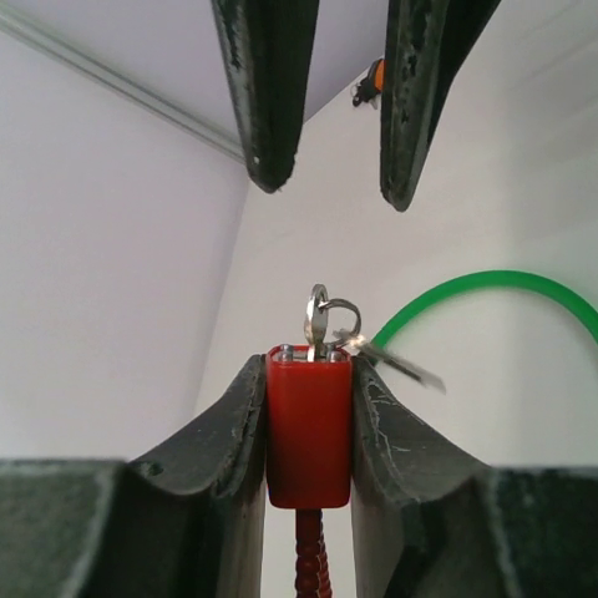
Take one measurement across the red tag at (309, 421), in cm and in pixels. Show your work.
Actual span ≈ 3.0 cm
Edges: (309, 361), (309, 508)
Apparent span = 508 - 361 = 147 px
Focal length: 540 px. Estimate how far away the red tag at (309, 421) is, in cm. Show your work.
Distance = focal length × actual span / apparent span = 540 × 3.0 / 147 = 11.0 cm
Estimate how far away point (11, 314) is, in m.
0.719
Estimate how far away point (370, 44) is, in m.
0.777
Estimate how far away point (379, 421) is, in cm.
9.5
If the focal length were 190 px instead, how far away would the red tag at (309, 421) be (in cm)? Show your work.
Distance = focal length × actual span / apparent span = 190 × 3.0 / 147 = 3.9 cm
